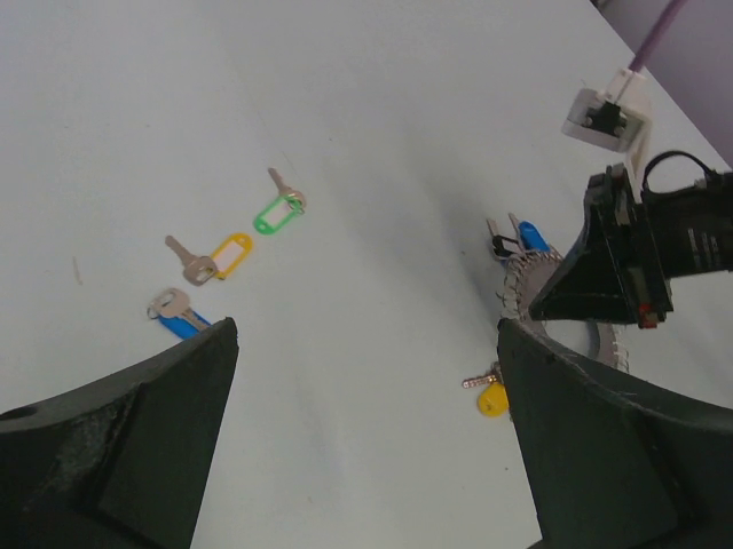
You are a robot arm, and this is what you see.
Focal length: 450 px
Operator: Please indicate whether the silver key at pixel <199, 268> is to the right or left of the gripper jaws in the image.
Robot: left
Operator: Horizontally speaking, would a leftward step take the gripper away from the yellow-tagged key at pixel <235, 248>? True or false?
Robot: false
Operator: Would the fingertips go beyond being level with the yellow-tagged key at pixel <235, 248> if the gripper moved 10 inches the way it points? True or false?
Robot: true
